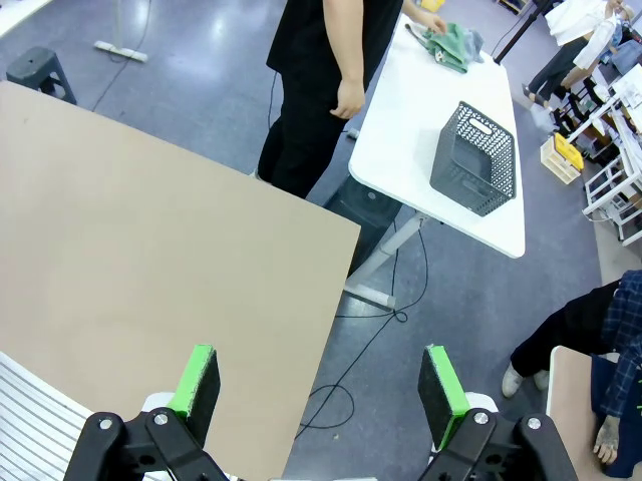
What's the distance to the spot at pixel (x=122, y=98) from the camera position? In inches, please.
72.6

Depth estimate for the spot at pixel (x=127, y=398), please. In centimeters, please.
55.0

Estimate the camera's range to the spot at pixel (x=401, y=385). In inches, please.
64.2

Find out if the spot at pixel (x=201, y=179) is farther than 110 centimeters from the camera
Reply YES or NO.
NO

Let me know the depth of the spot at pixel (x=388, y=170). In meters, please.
0.961

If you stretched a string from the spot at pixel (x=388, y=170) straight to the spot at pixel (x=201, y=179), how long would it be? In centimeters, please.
49.2

